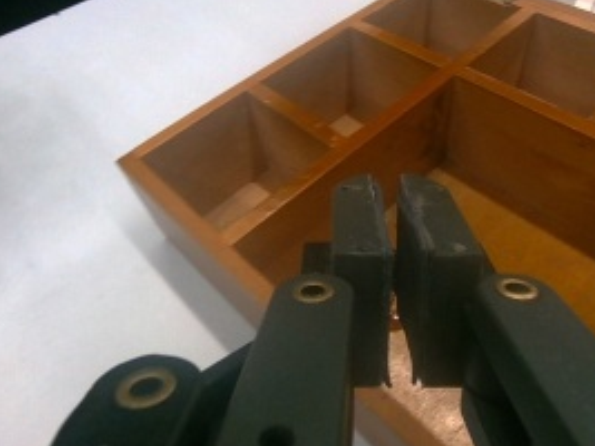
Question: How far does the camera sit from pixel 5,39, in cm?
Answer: About 39.2 cm

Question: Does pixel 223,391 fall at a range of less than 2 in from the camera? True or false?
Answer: False

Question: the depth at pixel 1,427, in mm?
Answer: About 194 mm

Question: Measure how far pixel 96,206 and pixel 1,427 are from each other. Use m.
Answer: About 0.108 m

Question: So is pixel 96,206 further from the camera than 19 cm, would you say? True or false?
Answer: True

